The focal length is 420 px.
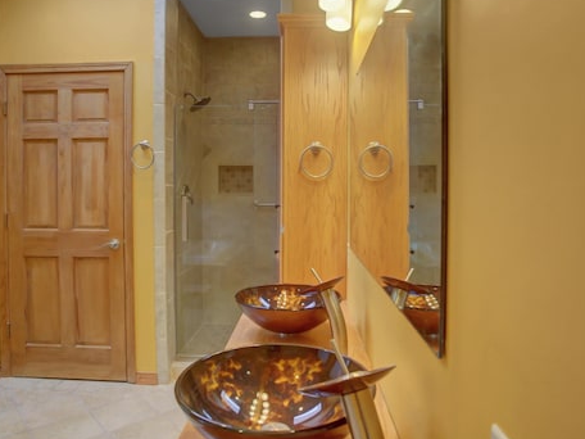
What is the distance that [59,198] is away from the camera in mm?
2731

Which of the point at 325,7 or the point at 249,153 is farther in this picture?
the point at 249,153

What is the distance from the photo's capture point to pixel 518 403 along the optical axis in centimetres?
41

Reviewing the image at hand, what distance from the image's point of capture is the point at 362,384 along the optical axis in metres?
0.52

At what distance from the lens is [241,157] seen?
3.73 metres

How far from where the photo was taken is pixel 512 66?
0.42 metres

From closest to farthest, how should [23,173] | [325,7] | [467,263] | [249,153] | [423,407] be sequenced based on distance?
[467,263] < [423,407] < [325,7] < [23,173] < [249,153]

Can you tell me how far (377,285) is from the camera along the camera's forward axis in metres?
1.18

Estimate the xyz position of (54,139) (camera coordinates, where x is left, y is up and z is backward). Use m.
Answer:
(1.56, 0.53, -2.71)

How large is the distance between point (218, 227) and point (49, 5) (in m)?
2.05

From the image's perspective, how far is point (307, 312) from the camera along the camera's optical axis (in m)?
1.32

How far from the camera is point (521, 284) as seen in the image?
1.34 feet

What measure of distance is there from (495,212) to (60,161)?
9.43ft

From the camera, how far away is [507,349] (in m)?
0.43

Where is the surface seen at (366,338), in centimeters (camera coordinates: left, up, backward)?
(-24, -39, -137)

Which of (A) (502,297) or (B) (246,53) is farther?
(B) (246,53)

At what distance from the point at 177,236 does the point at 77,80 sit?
1214 mm

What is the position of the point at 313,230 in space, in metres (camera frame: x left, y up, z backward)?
(-0.11, -0.05, -2.13)

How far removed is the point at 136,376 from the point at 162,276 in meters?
0.68

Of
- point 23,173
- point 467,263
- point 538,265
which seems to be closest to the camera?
point 538,265

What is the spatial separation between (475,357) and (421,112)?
0.44m

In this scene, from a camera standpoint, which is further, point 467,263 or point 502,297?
point 467,263

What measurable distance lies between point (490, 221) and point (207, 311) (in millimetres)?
3489
